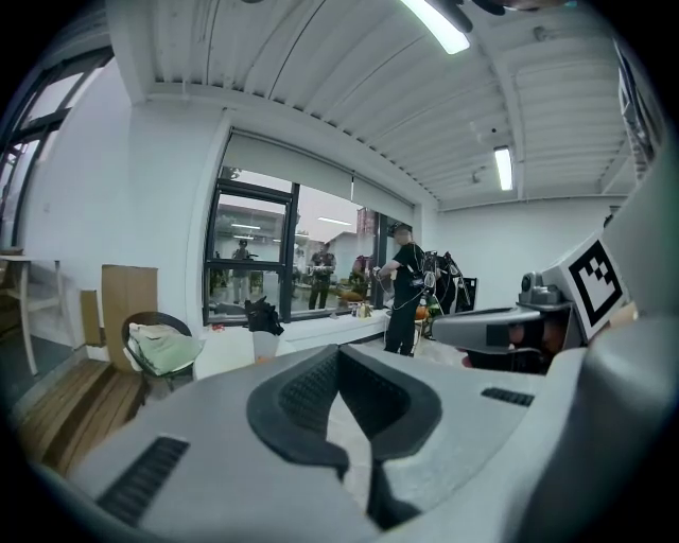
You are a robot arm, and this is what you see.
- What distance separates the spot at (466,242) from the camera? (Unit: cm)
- Around 314.1 centimeters.
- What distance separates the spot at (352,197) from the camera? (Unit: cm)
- Around 229.6 centimeters.
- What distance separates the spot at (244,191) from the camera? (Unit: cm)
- Around 150.1 centimeters.
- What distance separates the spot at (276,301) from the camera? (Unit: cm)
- Around 188.8 centimeters.
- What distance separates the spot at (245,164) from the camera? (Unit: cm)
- Around 143.9 centimeters.
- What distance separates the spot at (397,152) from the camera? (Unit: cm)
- Around 211.2 centimeters.
